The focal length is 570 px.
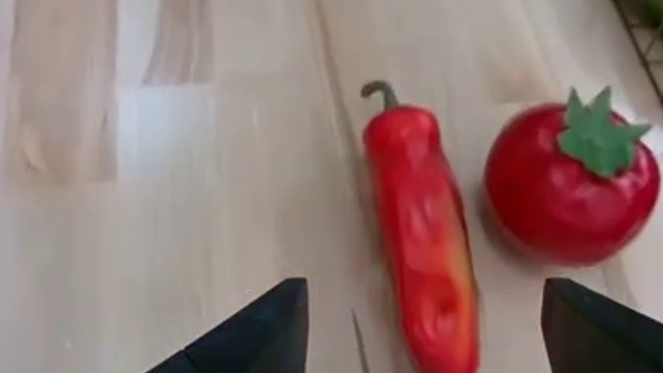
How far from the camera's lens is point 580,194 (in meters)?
0.200

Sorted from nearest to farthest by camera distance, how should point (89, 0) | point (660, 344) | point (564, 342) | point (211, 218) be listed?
1. point (660, 344)
2. point (564, 342)
3. point (211, 218)
4. point (89, 0)

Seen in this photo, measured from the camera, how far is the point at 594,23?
329 millimetres

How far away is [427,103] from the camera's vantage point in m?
0.284

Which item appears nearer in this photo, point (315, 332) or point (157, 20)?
point (315, 332)

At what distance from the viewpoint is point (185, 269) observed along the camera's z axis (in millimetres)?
228

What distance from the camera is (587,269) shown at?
0.821 feet

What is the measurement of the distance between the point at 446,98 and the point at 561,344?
20.3 centimetres

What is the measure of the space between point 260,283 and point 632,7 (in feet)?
0.931

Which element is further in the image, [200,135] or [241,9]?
[241,9]

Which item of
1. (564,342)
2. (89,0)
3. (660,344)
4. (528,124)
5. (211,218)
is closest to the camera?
(660,344)

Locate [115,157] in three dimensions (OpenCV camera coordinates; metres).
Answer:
(-0.089, -0.012, 0.248)

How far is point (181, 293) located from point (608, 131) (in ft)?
0.575

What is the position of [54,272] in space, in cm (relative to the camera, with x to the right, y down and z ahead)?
(-10.3, 3.3, 22.2)

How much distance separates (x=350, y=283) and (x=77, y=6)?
0.185 metres

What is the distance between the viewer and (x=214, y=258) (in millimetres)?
232

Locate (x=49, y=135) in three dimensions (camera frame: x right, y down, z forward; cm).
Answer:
(-11.7, -2.1, 24.9)

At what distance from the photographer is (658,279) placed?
252 millimetres

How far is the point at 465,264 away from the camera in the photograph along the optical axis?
21.2cm

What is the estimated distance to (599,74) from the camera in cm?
31.0

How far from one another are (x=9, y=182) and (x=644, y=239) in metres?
0.282

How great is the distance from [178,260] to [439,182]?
10.8cm

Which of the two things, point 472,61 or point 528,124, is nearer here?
point 528,124
